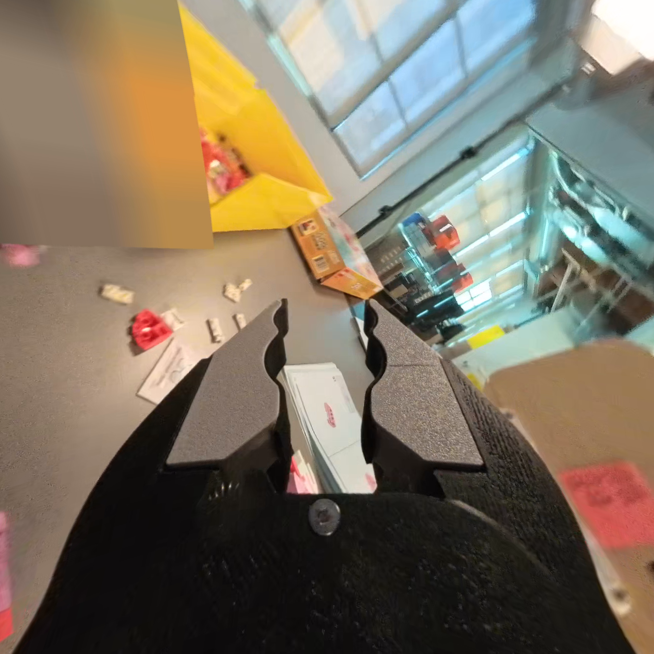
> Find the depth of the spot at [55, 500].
around 0.122 metres
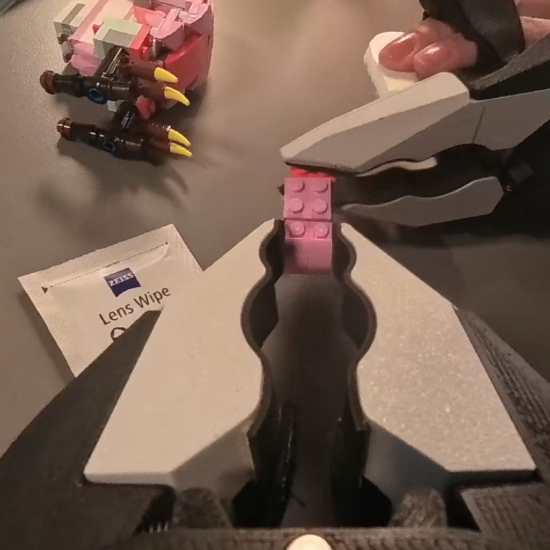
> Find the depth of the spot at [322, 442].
around 0.157 metres
